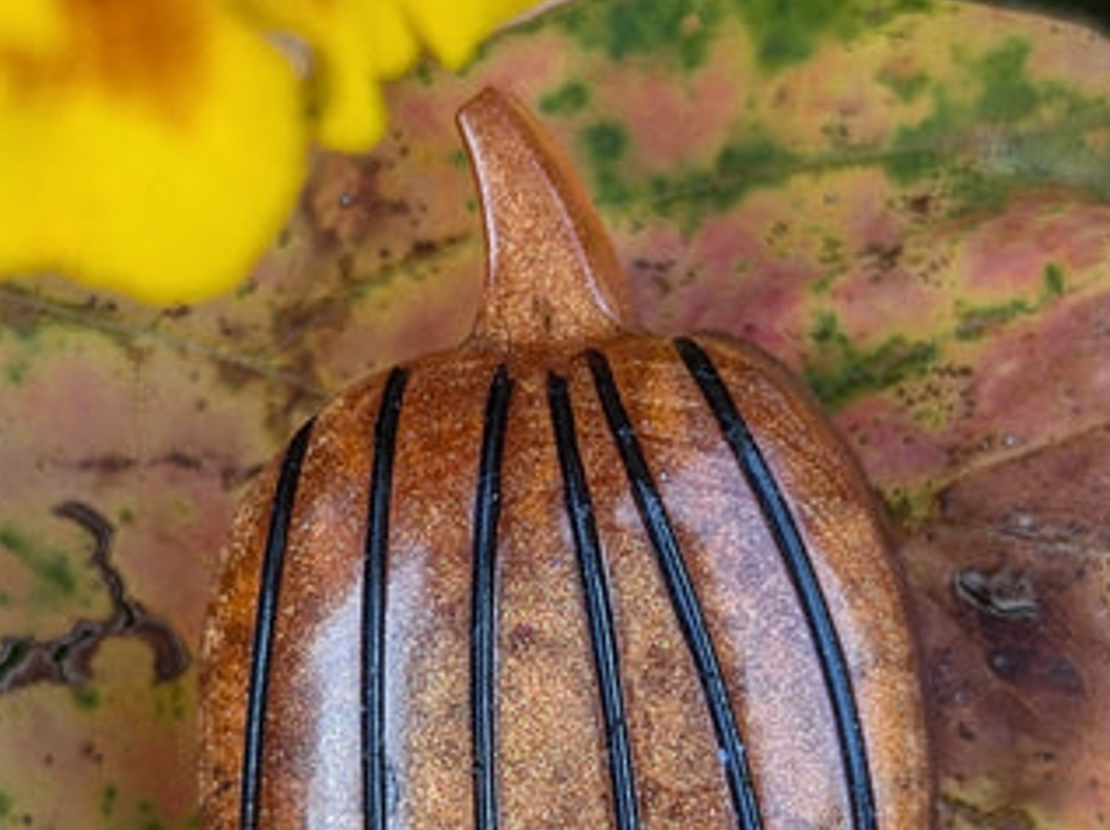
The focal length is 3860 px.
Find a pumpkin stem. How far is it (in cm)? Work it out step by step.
Position in the image: (537, 239)
Opposite edges: (491, 92), (572, 348)
Size in pixels = √((572 − 491)² + (348 − 92)²) = 269 px
True size ≈ 1.1 cm
Distance from the camera = focal length × true size / size in pixels = 3860 × 1.1 / 269 = 15.8 cm
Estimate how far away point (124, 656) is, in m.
0.164
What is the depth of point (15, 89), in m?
0.137
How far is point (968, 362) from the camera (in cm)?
16.5
